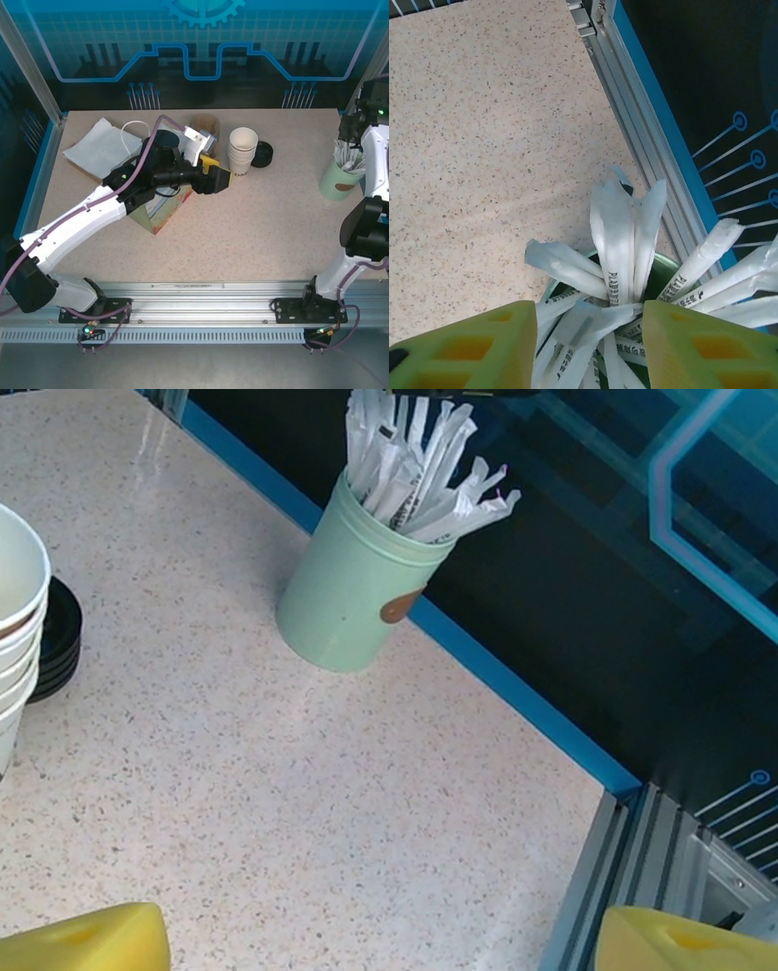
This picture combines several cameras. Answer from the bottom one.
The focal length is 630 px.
the spot at pixel (506,539) vs the green cup located at (340,590) farther ... The spot at pixel (506,539).
range to the spot at pixel (546,961) ... 482 millimeters.
the spot at pixel (250,907) to the green cup located at (340,590) straight line ... 254 millimeters.
nearer to lens (the spot at pixel (498,640) / the spot at pixel (412,844)) ... The spot at pixel (412,844).
depth to the spot at pixel (754,614) ... 572 millimeters.
the spot at pixel (256,650) depth from viewpoint ... 544 millimeters.
lens-to-spot at pixel (250,907) distance ... 400 millimeters.
